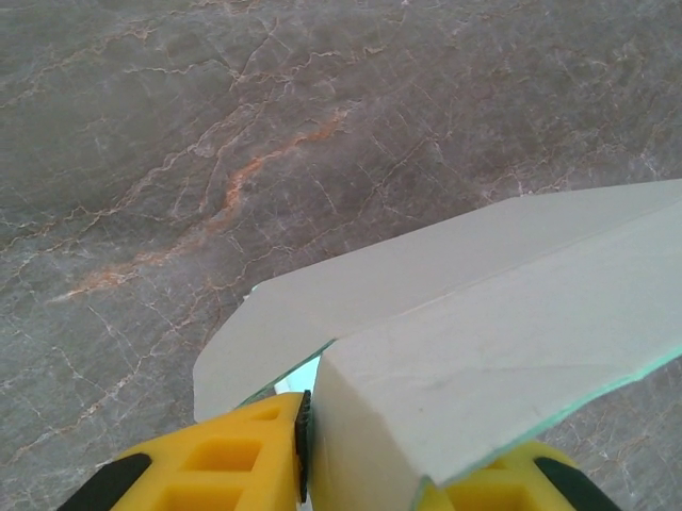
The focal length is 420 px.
distance from camera to the paper box at (480, 352) in cm? Roughly is fine.
7 centimeters.
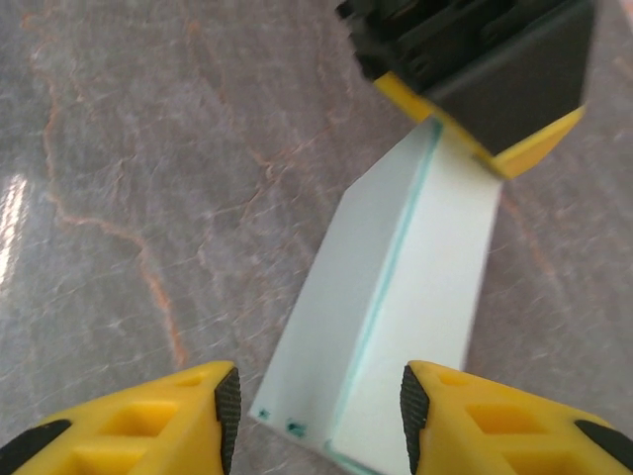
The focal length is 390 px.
distance from camera to the box at (395, 297) in cm? Roughly is fine.
14 centimeters.
